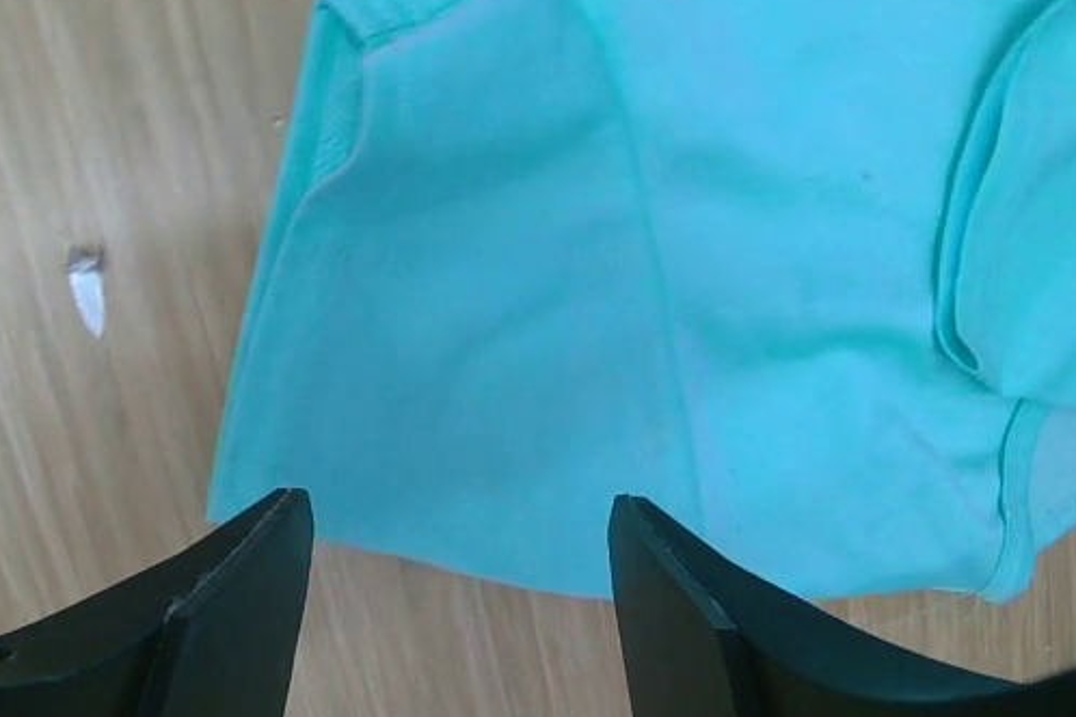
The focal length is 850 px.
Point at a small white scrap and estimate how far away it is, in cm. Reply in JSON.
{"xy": [85, 260], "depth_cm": 19.7}
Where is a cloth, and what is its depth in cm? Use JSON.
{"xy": [623, 178], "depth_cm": 22.8}
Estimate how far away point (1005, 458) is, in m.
0.286
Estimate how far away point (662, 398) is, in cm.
24.8
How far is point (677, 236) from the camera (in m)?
0.239
